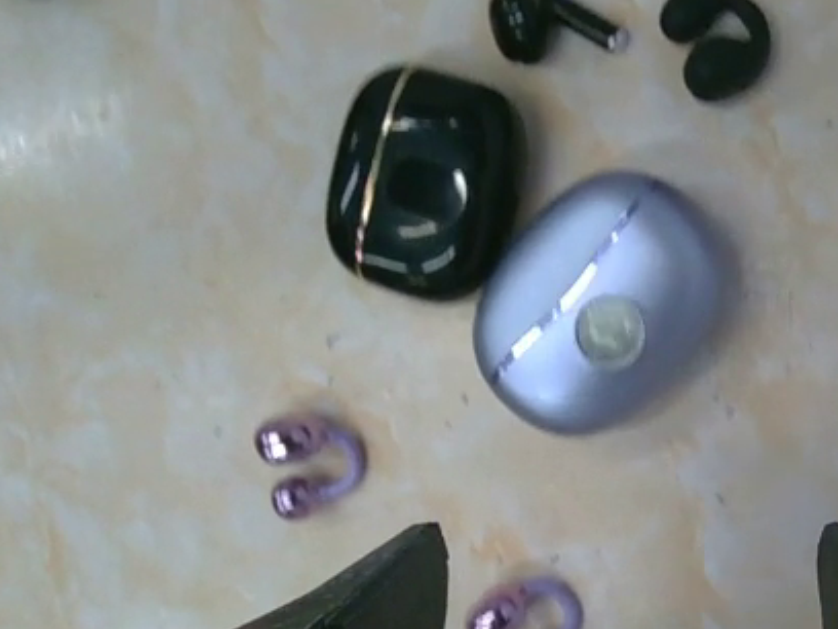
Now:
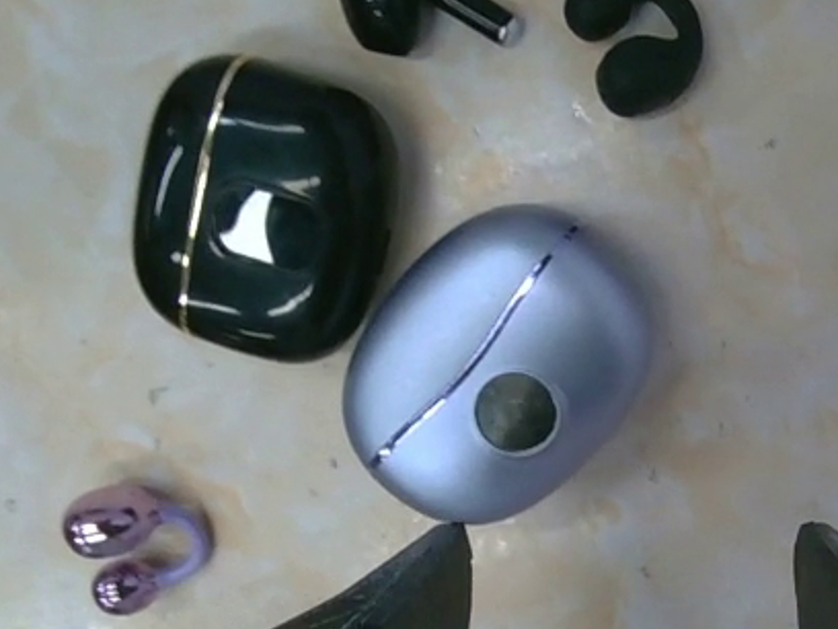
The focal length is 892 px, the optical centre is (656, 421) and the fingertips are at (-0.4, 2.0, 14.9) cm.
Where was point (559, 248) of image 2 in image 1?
[644, 197]
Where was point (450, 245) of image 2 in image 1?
[561, 203]
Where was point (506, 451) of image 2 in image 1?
[599, 363]
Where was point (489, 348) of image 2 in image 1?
[587, 277]
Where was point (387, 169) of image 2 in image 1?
[518, 150]
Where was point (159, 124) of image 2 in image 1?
[349, 125]
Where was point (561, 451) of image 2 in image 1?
[645, 368]
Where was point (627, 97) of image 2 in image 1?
[707, 85]
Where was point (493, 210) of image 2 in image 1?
[596, 175]
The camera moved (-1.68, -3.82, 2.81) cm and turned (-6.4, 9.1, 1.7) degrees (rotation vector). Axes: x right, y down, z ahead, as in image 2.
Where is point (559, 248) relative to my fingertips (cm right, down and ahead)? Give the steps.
Same point in image 1: (644, 197)
Lens distortion: small
With the camera's turn undone = (644, 197) rotated by (6.4, -9.1, -1.7) degrees = (489, 85)
Shift in y = 85 - 248 = -163 px
Pixels from centre = 85 - 421 = -336 px
Depth = (focal length * move down - pixels from centre * move ahead) / shift = (892 * (-3.82) - (-336) * 2.81) / (-163) = (-3407.44 - (-944.16)) / (-163) = -2463.28 / (-163) = 15.1 cm
Right of the camera = (x - centre x) * depth / focal length = (559 - 656) * 15.1 / 892 = -1.6 cm
Down from the camera = (y - centre y) * depth / focal length = (248 - 421) * 15.1 / 892 = -2.9 cm
From the fingertips = (right, down, depth) - fingertips = (-1.6, -2.9, 15.1) - (-0.4, 2.0, 14.9) = (-1.2, -4.9, 0.2) cm
If I closed now, would that point be between the fingertips? no
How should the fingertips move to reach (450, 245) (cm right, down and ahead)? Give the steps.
Same point in image 1: (561, 203)
Lens distortion: small
With the camera's turn undone = (561, 203) rotated by (6.4, -9.1, -1.7) degrees = (399, 90)
Shift in y = 90 - 245 = -155 px
Pixels from centre = 90 - 421 = -331 px
Depth = (focal length * move down - pixels from centre * move ahead) / shift = (892 * (-3.82) - (-331) * 2.81) / (-155) = (-3407.44 - (-930.11)) / (-155) = -2477.33 / (-155) = 16.0 cm
Right of the camera = (x - centre x) * depth / focal length = (450 - 656) * 16.0 / 892 = -3.7 cm
Down from the camera = (y - centre y) * depth / focal length = (245 - 421) * 16.0 / 892 = -3.2 cm
From the fingertips = (right, down, depth) - fingertips = (-3.7, -3.2, 16.0) - (-0.4, 2.0, 14.9) = (-3.3, -5.2, 1.1) cm
If I closed now, would that point be between the fingertips? no
